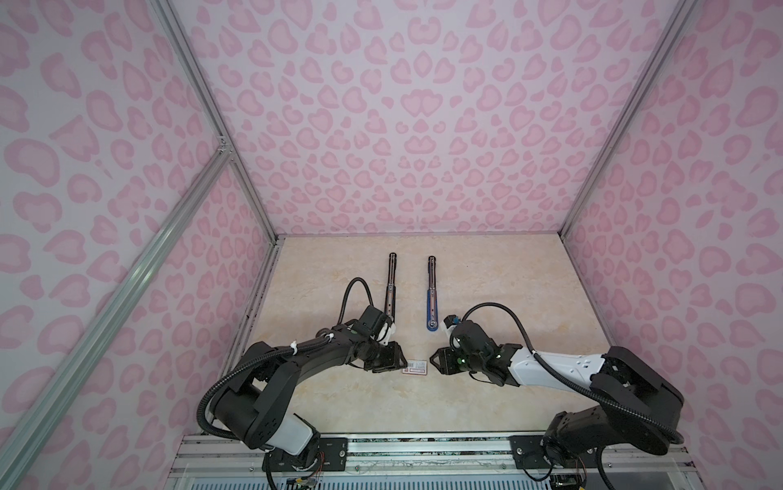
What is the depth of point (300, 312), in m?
1.011
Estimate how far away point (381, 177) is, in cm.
106.3
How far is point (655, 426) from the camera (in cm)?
40.5
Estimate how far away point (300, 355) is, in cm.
50.9
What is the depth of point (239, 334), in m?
1.005
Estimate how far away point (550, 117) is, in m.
0.919
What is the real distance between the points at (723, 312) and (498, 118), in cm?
72.9
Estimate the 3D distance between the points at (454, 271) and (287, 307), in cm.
59.4
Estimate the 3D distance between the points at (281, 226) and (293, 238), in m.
0.066
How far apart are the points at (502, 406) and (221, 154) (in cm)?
107.1
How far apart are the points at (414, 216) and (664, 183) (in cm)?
76.0
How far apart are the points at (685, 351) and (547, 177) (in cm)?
63.9
